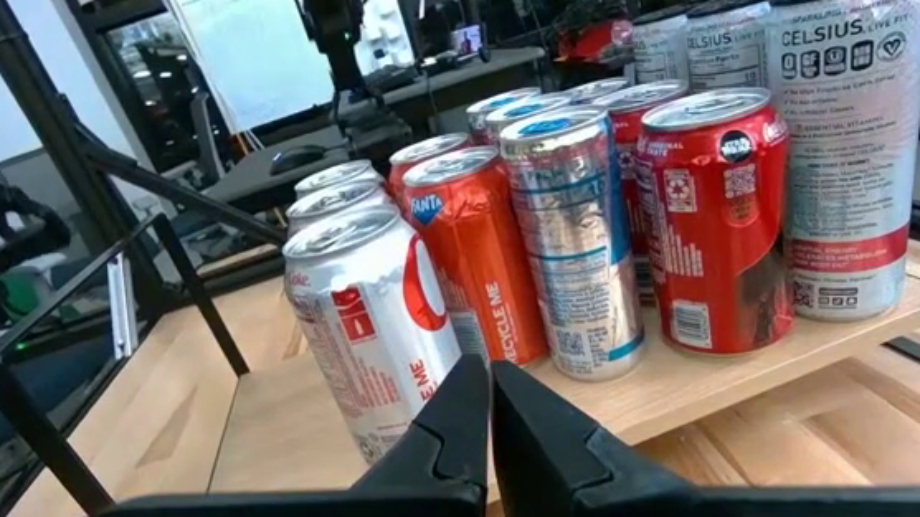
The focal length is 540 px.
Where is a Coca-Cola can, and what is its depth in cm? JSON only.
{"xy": [711, 151], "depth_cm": 22.3}
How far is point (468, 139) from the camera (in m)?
0.34
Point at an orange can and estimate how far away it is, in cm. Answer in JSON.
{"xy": [458, 195], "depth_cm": 26.5}
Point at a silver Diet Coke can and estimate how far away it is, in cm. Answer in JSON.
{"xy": [359, 278], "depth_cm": 21.4}
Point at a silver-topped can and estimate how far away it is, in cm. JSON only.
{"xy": [557, 146], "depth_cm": 23.6}
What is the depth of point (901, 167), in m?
0.23
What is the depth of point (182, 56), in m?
3.34
